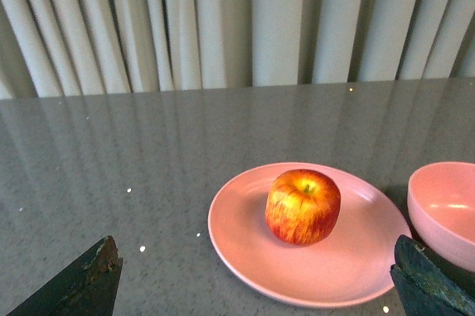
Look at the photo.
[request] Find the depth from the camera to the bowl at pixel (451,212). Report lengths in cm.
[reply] 35.9 cm
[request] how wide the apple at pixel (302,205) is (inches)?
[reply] 2.6 in
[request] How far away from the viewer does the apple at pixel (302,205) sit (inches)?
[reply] 11.4 in
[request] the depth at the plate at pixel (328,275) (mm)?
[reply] 301 mm
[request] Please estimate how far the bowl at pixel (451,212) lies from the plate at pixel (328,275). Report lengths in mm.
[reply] 172 mm
